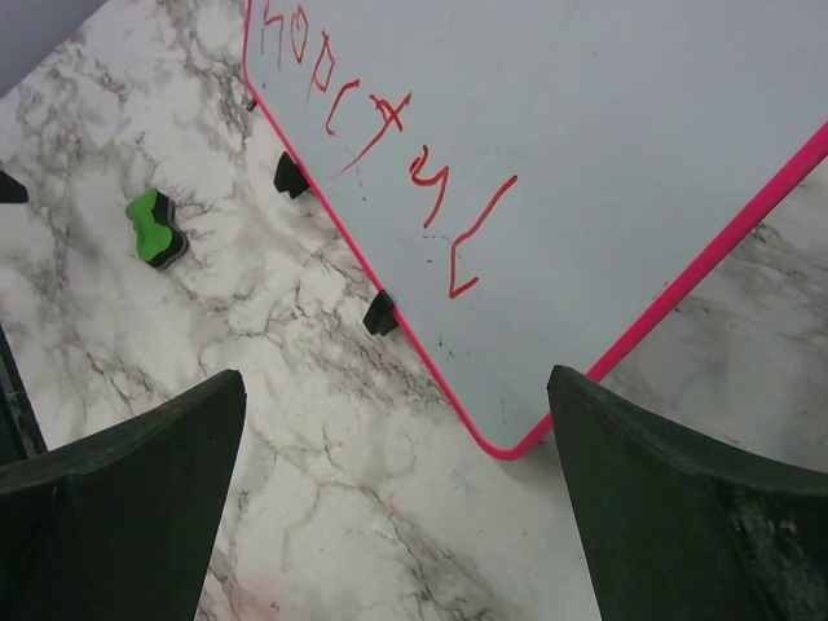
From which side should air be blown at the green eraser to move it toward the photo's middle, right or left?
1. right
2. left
2. left
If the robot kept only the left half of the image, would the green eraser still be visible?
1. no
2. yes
2. yes
